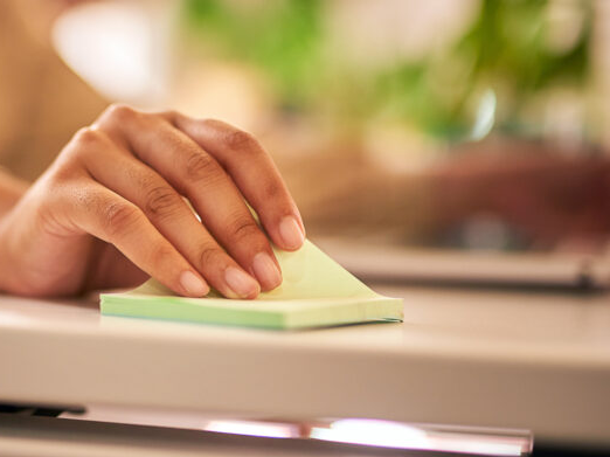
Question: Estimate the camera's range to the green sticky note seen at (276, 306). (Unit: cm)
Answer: 32.1 centimetres.

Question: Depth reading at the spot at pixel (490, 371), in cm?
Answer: 28.4 centimetres.

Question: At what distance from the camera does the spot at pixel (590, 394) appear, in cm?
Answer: 27.9 centimetres.

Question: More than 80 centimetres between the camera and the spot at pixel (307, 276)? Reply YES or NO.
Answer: NO.

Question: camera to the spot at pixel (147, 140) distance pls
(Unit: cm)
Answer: 39.5 centimetres.

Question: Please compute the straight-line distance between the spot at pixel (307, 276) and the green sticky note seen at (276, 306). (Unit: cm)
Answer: 4.1 centimetres.

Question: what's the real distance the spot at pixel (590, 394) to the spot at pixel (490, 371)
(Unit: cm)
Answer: 2.5 centimetres.

